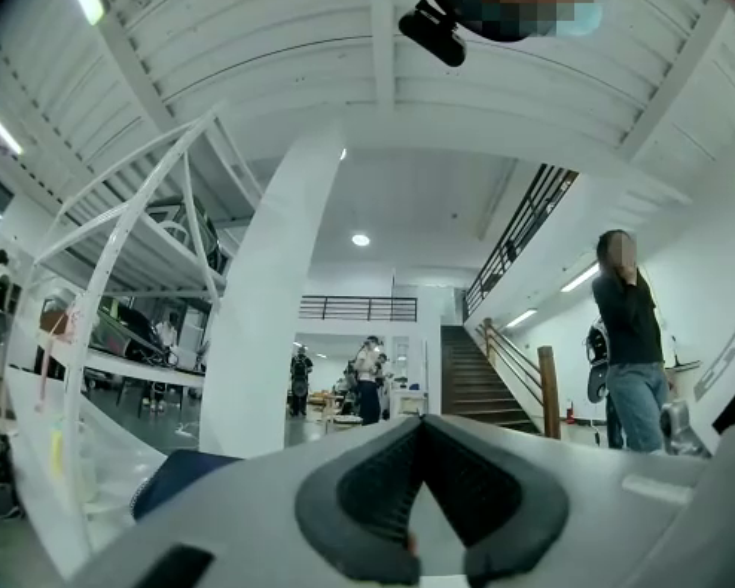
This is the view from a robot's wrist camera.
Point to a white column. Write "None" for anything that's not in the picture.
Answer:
270,289
